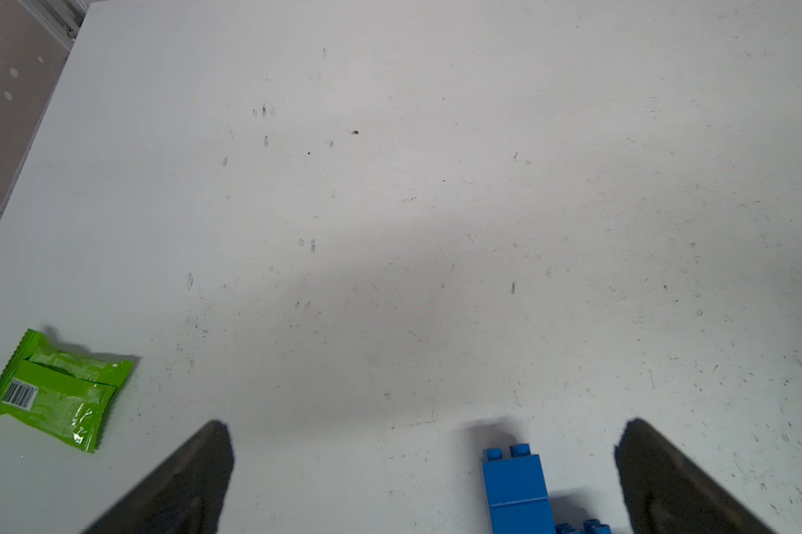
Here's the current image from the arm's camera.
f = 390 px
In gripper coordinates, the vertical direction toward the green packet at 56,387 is down.
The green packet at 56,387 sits 302mm from the gripper's fingertips.
